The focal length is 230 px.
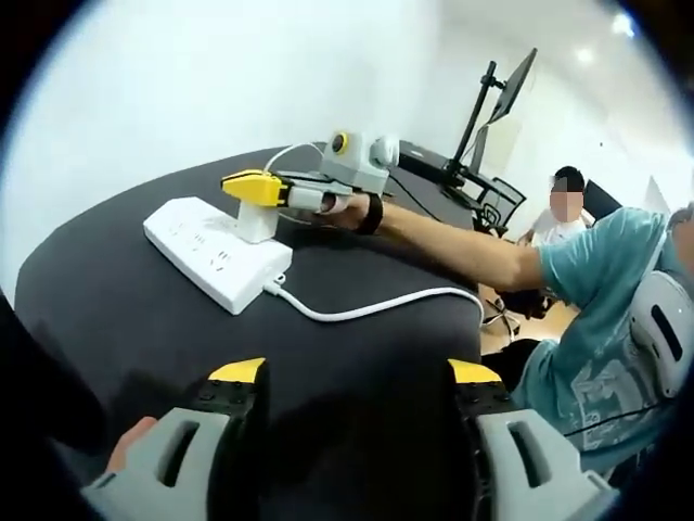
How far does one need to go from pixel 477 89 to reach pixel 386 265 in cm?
257.4

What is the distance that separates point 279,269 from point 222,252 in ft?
0.219

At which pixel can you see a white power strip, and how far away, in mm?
(213,250), 212 mm

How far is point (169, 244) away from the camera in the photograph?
203 millimetres

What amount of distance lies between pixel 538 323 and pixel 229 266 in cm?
240.7

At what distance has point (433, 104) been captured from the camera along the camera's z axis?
6.369 feet

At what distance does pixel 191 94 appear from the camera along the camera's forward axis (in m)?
0.316

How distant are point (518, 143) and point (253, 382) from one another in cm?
278.0

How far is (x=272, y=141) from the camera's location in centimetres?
66.9

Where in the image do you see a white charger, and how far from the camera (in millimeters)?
[260, 230], 234 millimeters

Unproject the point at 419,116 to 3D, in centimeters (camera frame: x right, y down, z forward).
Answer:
(73.8, -159.0, 207.7)

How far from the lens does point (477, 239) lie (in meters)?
0.320

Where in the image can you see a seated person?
[558, 218]

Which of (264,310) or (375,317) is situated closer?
(264,310)

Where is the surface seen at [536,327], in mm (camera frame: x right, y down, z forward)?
(1691, 595, 1541)

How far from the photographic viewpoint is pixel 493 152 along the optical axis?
191.1 cm

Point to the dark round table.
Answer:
[130,325]

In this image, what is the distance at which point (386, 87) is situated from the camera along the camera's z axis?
1.138m

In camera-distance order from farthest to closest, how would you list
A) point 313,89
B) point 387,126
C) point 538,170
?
point 538,170 → point 387,126 → point 313,89

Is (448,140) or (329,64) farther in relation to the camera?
(448,140)

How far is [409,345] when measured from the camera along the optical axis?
0.228m
